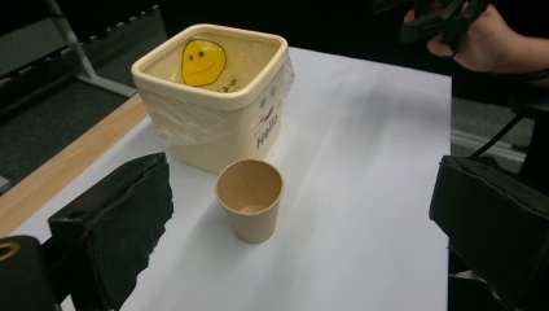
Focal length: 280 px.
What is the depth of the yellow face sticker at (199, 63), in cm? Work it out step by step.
Real size ≈ 6.7 cm
Edge pixels: (181, 63), (225, 63)
Size in the image = 225 − 181 = 44 px
Depth = focal length × real size / size in the image = 280 × 6.7 / 44 = 42.6 cm
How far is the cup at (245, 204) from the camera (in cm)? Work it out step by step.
Real size ≈ 9.0 cm
Edge pixels: (239, 237), (255, 159)
Size in the image = √((255 − 239)² + (237 − 159)²) = 80 px
Depth = focal length × real size / size in the image = 280 × 9.0 / 80 = 31.5 cm
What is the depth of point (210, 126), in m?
0.328
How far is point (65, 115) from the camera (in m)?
1.542
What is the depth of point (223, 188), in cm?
31.1
